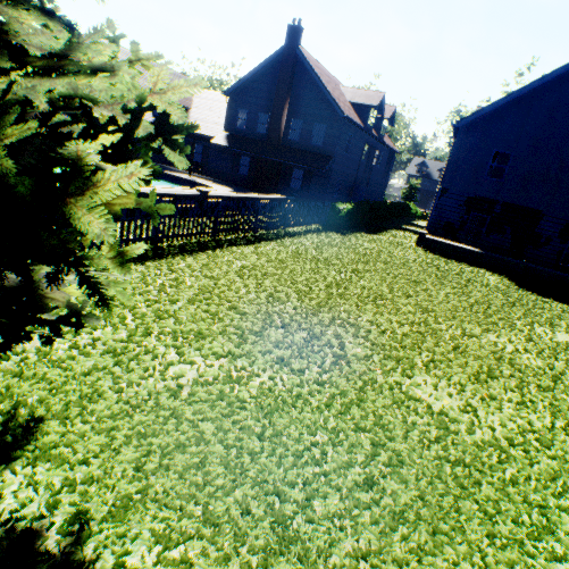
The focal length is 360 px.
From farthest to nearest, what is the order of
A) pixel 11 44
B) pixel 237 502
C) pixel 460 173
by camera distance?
pixel 460 173, pixel 237 502, pixel 11 44

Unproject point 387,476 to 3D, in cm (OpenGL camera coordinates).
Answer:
(114, -209, -398)

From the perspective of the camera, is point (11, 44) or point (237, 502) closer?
point (11, 44)

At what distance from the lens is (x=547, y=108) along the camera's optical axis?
17544 mm

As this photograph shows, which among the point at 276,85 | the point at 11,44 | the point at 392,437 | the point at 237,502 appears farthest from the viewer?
the point at 276,85

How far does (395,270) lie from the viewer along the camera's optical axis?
13.3 metres

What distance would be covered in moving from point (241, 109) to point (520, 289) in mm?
24541

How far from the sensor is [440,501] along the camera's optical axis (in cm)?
369

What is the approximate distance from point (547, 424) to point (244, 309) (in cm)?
554

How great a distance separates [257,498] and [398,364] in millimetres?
3761

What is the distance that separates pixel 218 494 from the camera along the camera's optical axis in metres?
3.38

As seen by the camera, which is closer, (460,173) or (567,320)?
(567,320)

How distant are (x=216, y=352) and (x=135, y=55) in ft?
12.6

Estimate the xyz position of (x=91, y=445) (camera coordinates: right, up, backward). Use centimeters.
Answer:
(-181, -152, -361)

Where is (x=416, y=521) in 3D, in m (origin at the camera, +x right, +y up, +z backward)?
(1.27, -2.26, -3.47)

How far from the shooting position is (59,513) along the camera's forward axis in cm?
303

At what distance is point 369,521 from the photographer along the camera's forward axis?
11.1ft

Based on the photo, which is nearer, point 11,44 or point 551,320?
point 11,44

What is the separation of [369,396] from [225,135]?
29.4 meters

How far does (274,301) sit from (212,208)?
16.0ft

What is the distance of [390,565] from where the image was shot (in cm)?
304

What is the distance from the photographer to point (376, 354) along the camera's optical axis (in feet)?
21.9

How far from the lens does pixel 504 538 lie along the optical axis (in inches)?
139
